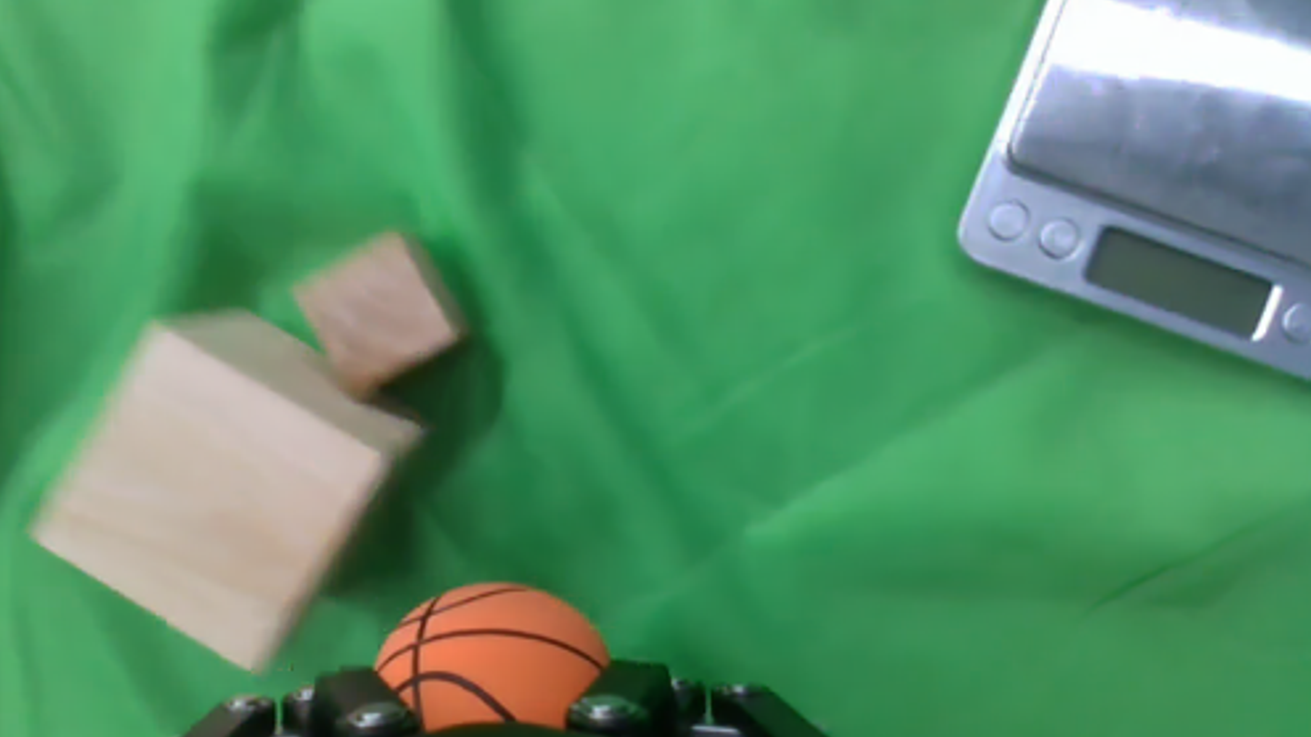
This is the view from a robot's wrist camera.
camera depth of the silver scale at (1201, 128) (inches) = 11
Distance (the small brown block at (374, 310), the silver scale at (1201, 128)) (inches) = 8
